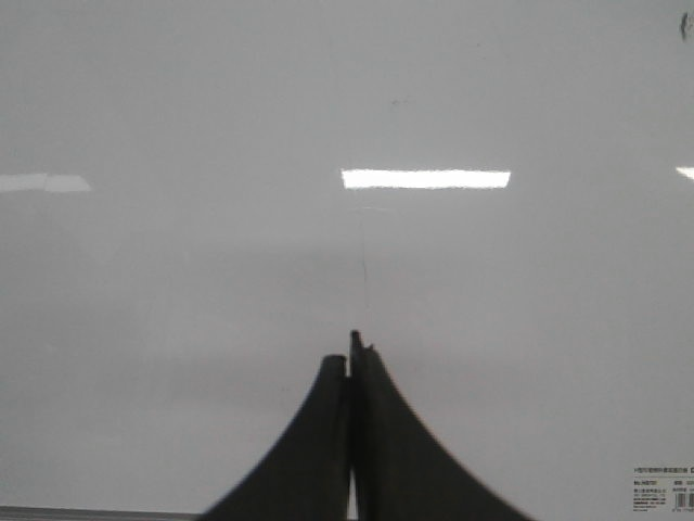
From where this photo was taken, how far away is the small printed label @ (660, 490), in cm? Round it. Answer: 31 cm
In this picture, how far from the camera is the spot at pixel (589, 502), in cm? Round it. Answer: 31 cm
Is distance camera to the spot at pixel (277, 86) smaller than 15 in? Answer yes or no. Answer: yes
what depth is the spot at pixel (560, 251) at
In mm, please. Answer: 297 mm
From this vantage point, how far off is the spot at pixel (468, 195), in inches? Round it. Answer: 12 in
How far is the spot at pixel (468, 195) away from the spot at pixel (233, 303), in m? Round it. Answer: 0.15 m
